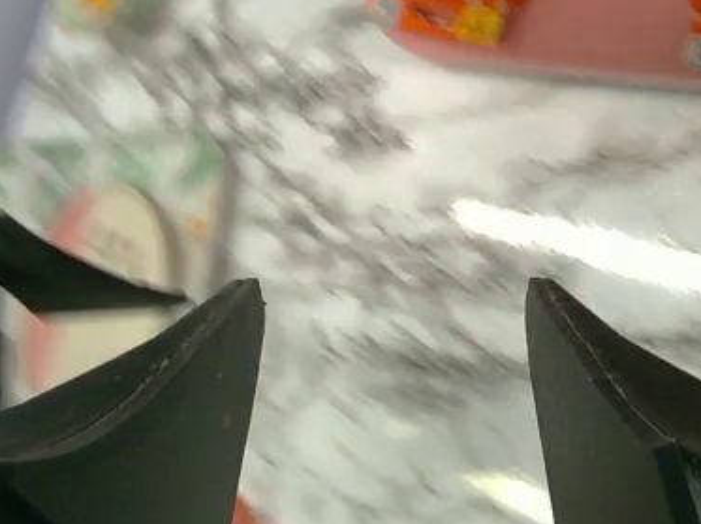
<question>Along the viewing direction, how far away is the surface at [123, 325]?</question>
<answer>The scene depth at the surface at [123, 325] is 24.3 inches.</answer>
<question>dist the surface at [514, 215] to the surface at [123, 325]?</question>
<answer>The surface at [514, 215] and the surface at [123, 325] sit about 13.8 inches from each other.</answer>
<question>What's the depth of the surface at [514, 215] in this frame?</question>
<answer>The surface at [514, 215] is at a depth of 16.4 inches.</answer>
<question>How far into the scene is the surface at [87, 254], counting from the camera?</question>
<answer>The surface at [87, 254] sits 26.2 inches from the camera.</answer>
